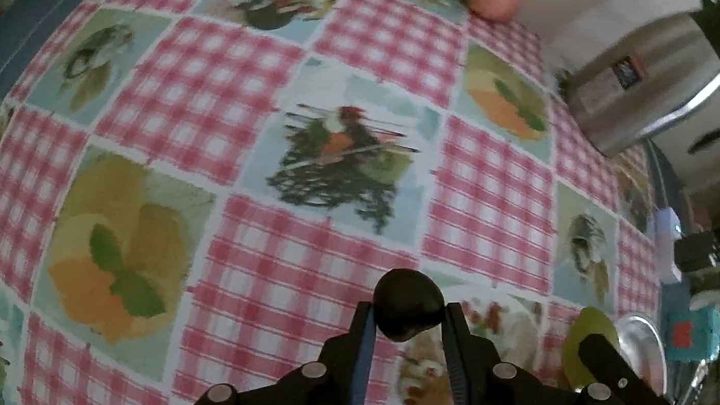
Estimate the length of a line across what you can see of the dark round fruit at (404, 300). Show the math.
Physical size: about 2.7 cm
Edge pixels: (390, 270), (420, 332)
Apparent size = sqrt((420 - 390)^2 + (332 - 270)^2) = 69 px
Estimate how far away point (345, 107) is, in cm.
20.6
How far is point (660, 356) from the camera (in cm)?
25.8
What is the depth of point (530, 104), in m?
0.294
